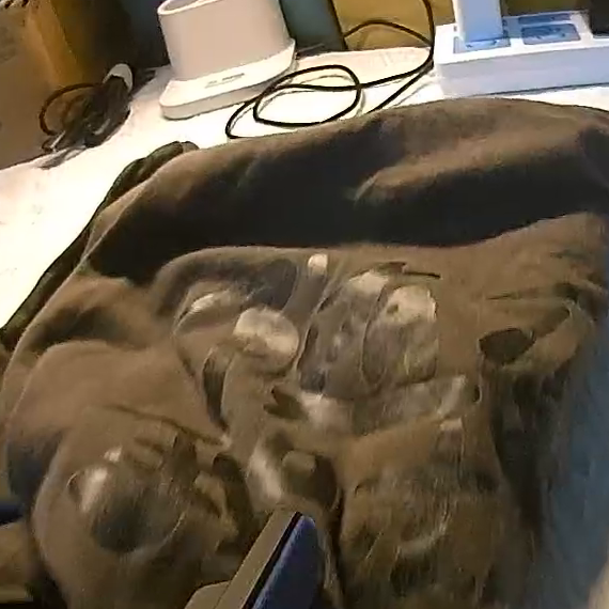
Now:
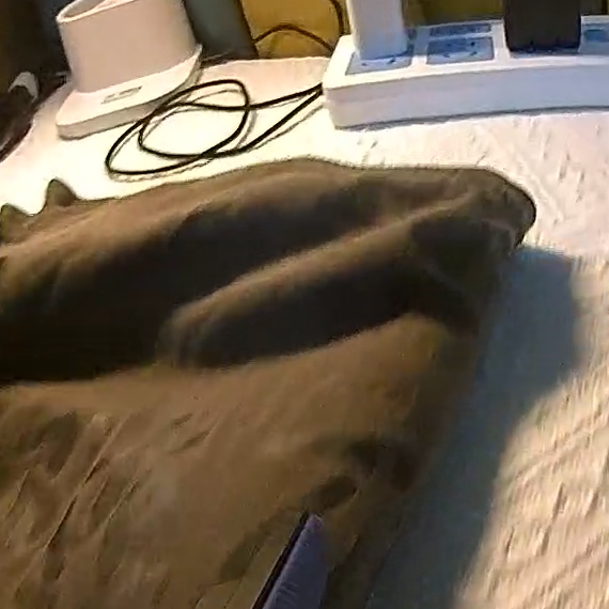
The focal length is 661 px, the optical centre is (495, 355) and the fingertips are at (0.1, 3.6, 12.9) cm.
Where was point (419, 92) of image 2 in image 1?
[517, 69]
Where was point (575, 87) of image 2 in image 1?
out of view
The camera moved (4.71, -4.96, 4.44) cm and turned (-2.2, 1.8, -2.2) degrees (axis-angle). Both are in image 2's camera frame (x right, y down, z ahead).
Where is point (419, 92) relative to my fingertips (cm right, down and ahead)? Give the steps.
Match in image 1: (517, 69)
Lens distortion: too large to triangulate
Depth: about 30.9 cm
Right of the camera: about -3.8 cm
Down from the camera: about -13.1 cm
Offset = (right, down, depth) - fingertips = (-3.8, -13.1, 30.9) - (0.1, 3.6, 12.9) = (-3.9, -16.7, 18.0) cm
Between the fingers? no
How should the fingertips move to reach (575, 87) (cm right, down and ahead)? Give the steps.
Match in image 1: out of view, so can't triangulate
Depth: about 30.9 cm
Right of the camera: about 4.0 cm
Down from the camera: about -13.4 cm
Offset = (right, down, depth) - fingertips = (4.0, -13.4, 30.9) - (0.1, 3.6, 12.9) = (3.9, -17.0, 18.0) cm
Between the fingers? no
